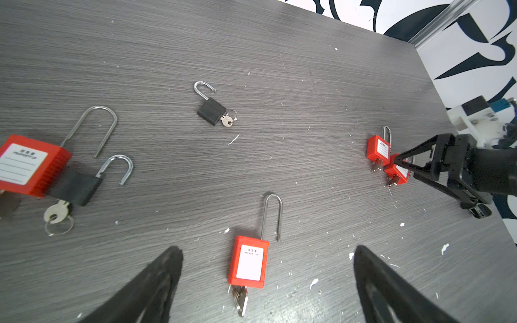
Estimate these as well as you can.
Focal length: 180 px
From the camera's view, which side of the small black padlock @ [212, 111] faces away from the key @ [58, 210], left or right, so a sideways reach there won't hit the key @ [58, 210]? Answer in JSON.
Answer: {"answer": "right"}
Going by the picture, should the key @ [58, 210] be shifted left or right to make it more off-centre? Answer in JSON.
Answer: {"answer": "left"}
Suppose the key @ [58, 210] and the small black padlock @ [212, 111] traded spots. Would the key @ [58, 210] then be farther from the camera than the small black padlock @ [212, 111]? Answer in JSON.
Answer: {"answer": "yes"}
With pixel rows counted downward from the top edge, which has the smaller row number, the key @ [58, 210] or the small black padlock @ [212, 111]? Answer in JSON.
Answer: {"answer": "the small black padlock"}
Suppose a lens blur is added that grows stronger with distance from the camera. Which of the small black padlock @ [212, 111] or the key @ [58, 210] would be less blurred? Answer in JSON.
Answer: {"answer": "the key"}
